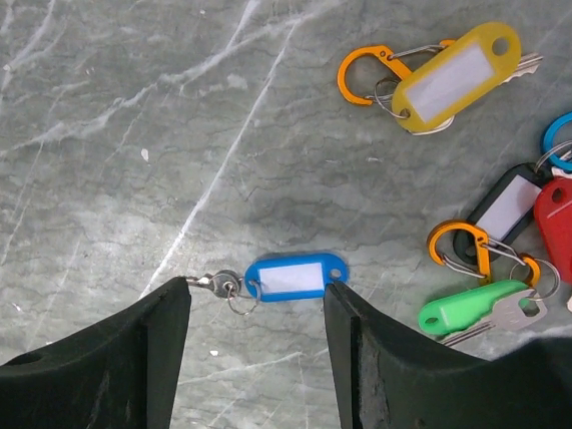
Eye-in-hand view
Starting your eye at the green-tagged key seen at 443,316 in the image and moving it to the blue plastic label tag seen at 286,278, does your gaze move right or left?
Left.
For a grab at the centre of this view, which way should the robot correct to get the green-tagged key seen at 443,316, right or left?
Right.
Suppose the blue plastic label tag seen at 286,278 was accidentally set down in the yellow-tagged key seen at 483,57's spot. To return it, should it go right or left in this view?
Left.
Would the yellow-tagged key seen at 483,57 appear on the left or right if this photo were shown mirrored?
Left.
Reading the image line by line, starting at the top like a page of text, which of the yellow-tagged key seen at 483,57 or the green-tagged key seen at 443,316 comes later?
The green-tagged key.
